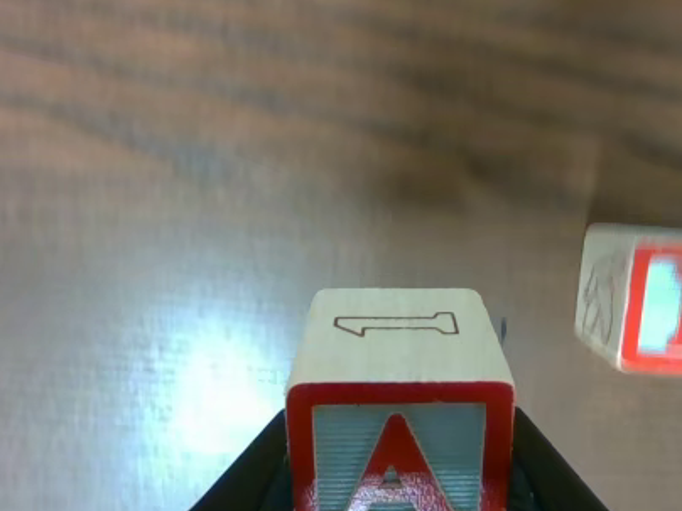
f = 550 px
i need the depth for the surface at [100, 4]
=> 5.7 inches
Depth estimate for the surface at [88, 248], please.
=> 6.1 inches
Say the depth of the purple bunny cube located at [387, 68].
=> I can't spot any purple bunny cube.
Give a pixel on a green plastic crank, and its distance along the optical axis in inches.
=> I don't see the green plastic crank anywhere in the frame.
